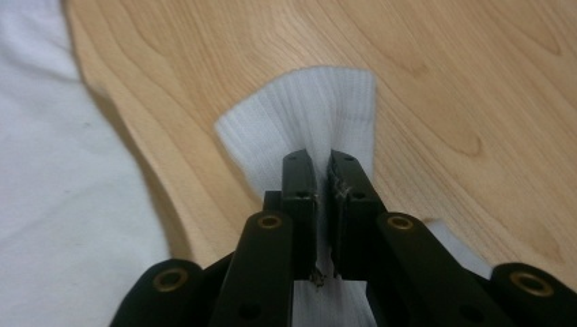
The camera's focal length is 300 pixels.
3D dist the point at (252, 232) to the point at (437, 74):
4 inches
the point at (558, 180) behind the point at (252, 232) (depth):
2 inches
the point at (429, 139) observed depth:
5 inches
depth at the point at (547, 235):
5 inches
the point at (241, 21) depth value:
5 inches
